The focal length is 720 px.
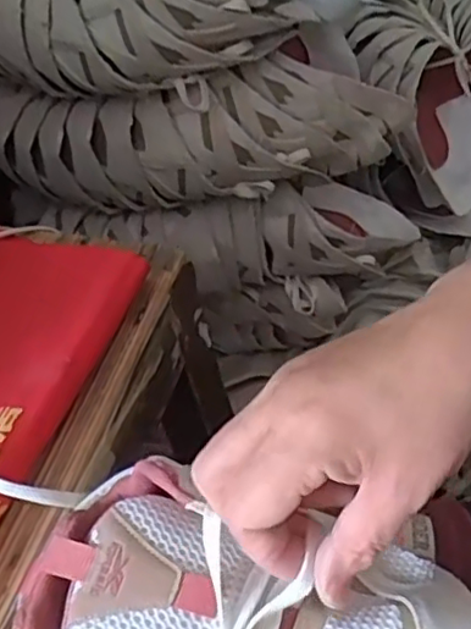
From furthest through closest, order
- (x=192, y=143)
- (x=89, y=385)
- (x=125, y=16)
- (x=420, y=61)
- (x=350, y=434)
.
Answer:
1. (x=420, y=61)
2. (x=192, y=143)
3. (x=125, y=16)
4. (x=89, y=385)
5. (x=350, y=434)

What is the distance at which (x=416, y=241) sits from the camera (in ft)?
3.075

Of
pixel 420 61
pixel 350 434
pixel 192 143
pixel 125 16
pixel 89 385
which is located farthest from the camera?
pixel 420 61

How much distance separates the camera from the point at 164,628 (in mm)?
312

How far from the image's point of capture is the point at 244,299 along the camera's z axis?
882 mm

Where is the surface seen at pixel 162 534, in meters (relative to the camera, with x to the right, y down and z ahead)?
(-0.032, 0.099, 0.330)

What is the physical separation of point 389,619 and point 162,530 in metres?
0.108

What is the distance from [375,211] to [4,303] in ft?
1.939

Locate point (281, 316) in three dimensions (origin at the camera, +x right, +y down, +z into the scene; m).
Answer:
(0.058, 0.003, 0.880)

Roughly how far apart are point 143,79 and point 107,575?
46.0cm

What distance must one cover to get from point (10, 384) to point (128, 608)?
0.146m

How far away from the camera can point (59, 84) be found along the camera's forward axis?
67.3 cm

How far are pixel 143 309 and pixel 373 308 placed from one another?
525 millimetres

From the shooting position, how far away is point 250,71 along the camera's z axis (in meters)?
0.690

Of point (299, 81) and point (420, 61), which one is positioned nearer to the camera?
point (299, 81)

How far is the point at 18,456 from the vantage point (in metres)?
0.374

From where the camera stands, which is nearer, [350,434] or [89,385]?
[350,434]

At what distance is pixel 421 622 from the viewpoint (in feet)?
0.982

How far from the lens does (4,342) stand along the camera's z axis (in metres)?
0.421

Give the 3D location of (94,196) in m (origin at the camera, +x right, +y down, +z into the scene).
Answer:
(-0.138, -0.118, 0.747)

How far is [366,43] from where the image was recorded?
0.939 metres

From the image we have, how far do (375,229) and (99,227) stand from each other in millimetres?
337

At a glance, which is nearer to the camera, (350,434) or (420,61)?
(350,434)
